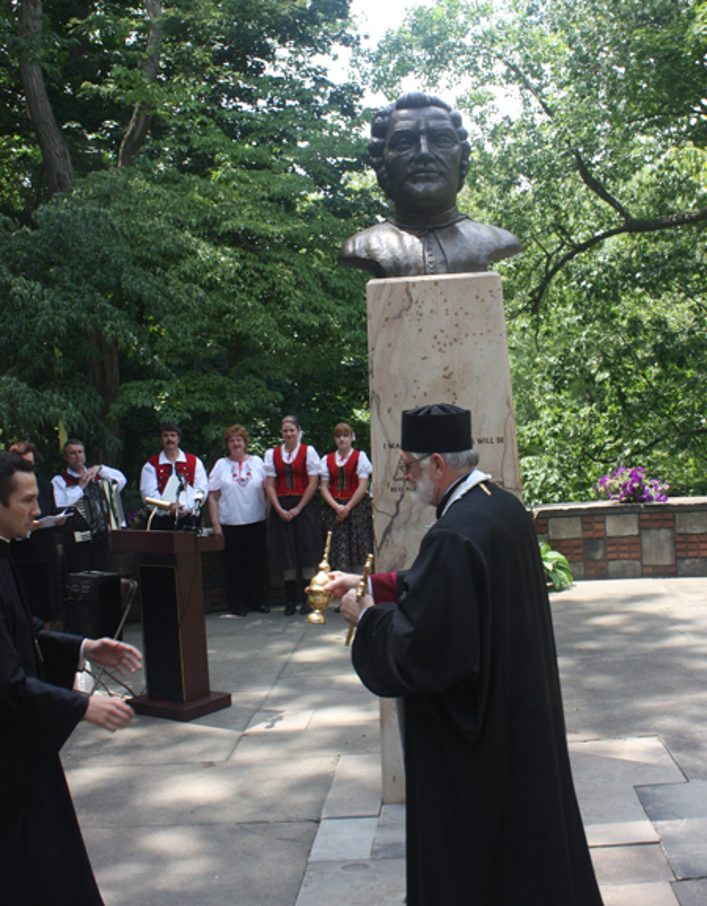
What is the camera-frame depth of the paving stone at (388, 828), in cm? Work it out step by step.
Opposite edges: (388, 804), (387, 859)
True size across the line of sight ≈ 24.1 cm
Size in the image = √((388 - 387)² + (859 - 804)²) = 55 px
Focal length ≈ 880 px
Depth = focal length × true size / size in the image = 880 × 24.1 / 55 = 385.6 cm
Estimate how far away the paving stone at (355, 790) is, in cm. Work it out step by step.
Opposite edges: (351, 754), (351, 817)
True size across the line of sight ≈ 31.3 cm
Size in the image = 817 - 754 = 63 px
Depth = focal length × true size / size in the image = 880 × 31.3 / 63 = 437.2 cm
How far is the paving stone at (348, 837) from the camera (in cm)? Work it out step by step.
Opposite edges: (309, 861), (378, 818)
True size across the line of sight ≈ 35.4 cm
Size in the image = √((378 - 309)² + (861 - 818)²) = 81 px
Depth = focal length × true size / size in the image = 880 × 35.4 / 81 = 384.6 cm
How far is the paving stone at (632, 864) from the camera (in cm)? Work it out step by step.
Opposite edges: (593, 866), (668, 861)
True size across the line of sight ≈ 29.2 cm
Size in the image = √((668 - 593)² + (866 - 861)²) = 75 px
Depth = focal length × true size / size in the image = 880 × 29.2 / 75 = 342.6 cm
